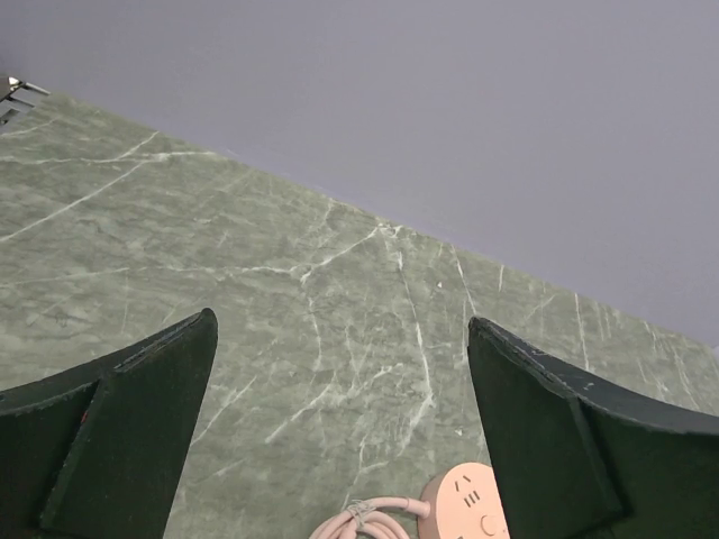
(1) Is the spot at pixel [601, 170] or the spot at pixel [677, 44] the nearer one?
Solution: the spot at pixel [677, 44]
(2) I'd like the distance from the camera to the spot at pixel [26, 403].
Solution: roughly 7.3 centimetres
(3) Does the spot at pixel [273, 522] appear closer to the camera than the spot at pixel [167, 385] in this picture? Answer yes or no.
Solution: no
